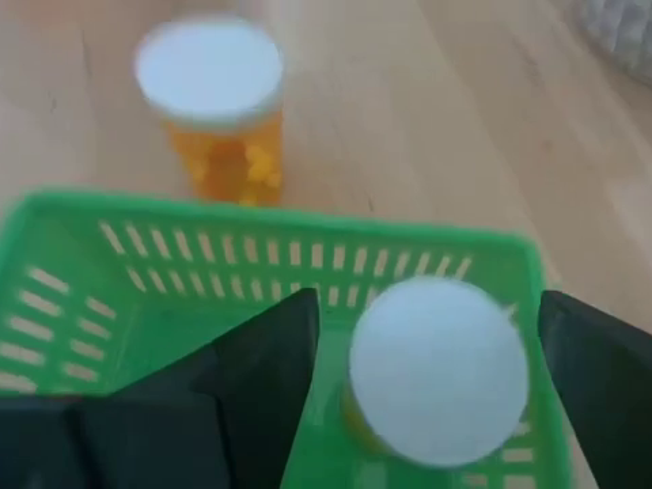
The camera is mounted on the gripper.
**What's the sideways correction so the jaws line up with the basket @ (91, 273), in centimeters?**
10.4 centimeters to the left.

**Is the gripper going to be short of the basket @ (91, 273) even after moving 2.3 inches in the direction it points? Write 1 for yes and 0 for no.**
0

